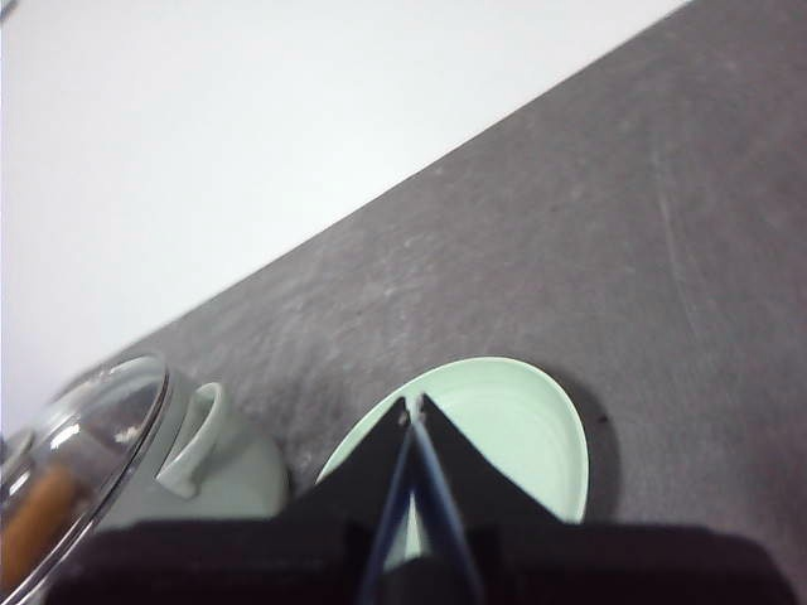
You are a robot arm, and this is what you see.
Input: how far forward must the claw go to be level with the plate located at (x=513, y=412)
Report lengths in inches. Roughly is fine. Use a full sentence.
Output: To be level with the plate located at (x=513, y=412), the gripper must still advance 8 in.
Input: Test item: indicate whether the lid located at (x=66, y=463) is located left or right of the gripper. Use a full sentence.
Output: The lid located at (x=66, y=463) lies to the gripper's left.
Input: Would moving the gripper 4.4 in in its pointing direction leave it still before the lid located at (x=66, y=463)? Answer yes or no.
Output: yes
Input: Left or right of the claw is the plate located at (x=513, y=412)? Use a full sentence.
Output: With the gripper as reference, the plate located at (x=513, y=412) sits to the right.
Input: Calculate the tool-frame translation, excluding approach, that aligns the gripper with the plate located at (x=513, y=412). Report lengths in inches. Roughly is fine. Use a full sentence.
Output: The alignment correction needed for the plate located at (x=513, y=412) in the gripper's own frame is 3 in right and 5 in down.
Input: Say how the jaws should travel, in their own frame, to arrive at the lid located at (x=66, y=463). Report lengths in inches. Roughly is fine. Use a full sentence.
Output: In the end effector's frame, the offset from the fingertips to the lid located at (x=66, y=463) is 10 in left, 8 in down and 10 in forward.
